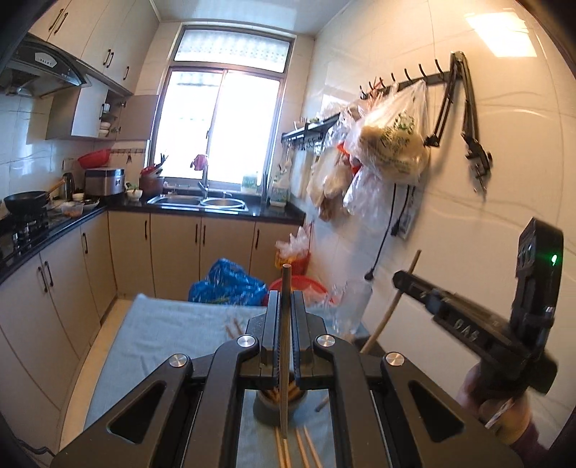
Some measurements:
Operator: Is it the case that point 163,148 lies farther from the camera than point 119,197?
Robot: Yes
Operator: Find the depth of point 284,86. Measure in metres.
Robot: Somewhere near 1.70 meters.
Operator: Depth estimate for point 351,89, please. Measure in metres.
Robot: Maybe 1.00 meters.
